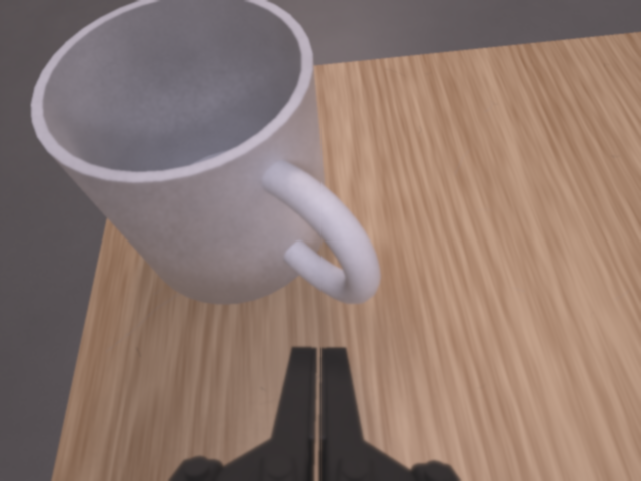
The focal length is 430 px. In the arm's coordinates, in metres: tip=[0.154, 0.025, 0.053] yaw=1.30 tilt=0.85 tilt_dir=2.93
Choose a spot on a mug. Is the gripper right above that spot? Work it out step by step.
Mug: at (191, 112)
Spot straight below the gripper: (324, 389)
Gap right in the image ≈ -0.054 m
Gap up in the image ≈ 0.104 m
Image right, in the arm's axes = (cos(yaw), sin(yaw)) = (cos(1.30), sin(1.30)) = (0.267, 0.964)
Image up, in the arm's axes = (-sin(yaw), cos(yaw)) = (-0.964, 0.267)
Move = gap right × image right + gap up × image up = -0.054 × (0.267, 0.964) + 0.104 × (-0.964, 0.267) = (-0.115, -0.024) m
Goal = tip + move = (0.154, 0.025) + (-0.115, -0.024) = (0.039, 0.001) m
Length of the move = √((-0.115)² + (-0.024)²) = 0.117 m
Lined up (within 0.02 m)? 0.117 ≥ 0.02, so no
